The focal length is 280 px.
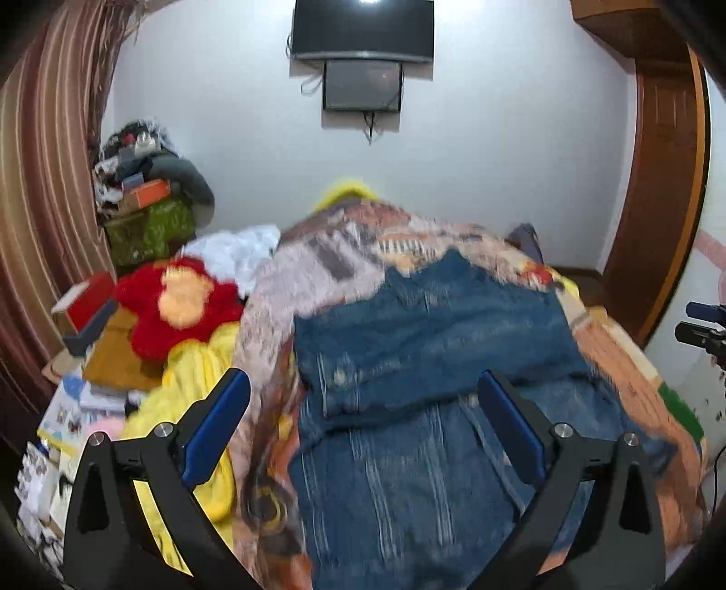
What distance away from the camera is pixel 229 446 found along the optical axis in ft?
0.929

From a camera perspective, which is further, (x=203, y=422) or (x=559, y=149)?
(x=559, y=149)

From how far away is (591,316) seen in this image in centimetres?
49.3

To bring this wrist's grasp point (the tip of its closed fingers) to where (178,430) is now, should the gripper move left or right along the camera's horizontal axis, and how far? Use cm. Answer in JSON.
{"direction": "left", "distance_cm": 5.8}

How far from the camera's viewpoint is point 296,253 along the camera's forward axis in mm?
677

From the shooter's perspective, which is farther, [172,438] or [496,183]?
[496,183]

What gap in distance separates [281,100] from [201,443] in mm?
1633

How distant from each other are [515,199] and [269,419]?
1.810 meters

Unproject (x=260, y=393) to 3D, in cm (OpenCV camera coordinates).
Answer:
(-14.9, 14.5, 36.4)

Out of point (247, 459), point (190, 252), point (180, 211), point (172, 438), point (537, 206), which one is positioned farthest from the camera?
point (537, 206)

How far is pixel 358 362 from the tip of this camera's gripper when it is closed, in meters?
0.270

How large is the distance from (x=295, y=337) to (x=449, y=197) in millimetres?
1439

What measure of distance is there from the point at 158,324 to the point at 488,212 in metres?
1.759

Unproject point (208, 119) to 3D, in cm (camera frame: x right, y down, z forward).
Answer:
(-90.8, -100.9, 121.6)

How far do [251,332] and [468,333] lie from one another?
1.183 feet

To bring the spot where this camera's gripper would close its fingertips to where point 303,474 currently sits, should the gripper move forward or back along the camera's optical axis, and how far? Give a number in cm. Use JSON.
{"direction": "forward", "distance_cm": 13.2}

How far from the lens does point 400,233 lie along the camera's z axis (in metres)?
0.752

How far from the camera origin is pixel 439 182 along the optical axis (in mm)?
1506

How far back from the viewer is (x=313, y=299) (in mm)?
575

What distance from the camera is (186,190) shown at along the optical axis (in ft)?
4.231

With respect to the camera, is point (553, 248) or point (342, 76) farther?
point (553, 248)

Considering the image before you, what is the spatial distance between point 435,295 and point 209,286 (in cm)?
48.0

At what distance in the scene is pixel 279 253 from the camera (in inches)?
26.74

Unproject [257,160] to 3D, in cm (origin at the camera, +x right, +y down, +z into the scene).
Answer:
(-61.3, -75.4, 139.7)

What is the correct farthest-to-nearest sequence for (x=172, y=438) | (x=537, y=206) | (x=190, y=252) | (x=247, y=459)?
1. (x=537, y=206)
2. (x=190, y=252)
3. (x=247, y=459)
4. (x=172, y=438)

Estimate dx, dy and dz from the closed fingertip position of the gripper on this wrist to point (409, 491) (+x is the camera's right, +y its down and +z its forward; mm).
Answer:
(49, 178, 110)

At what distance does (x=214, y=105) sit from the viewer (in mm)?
1173
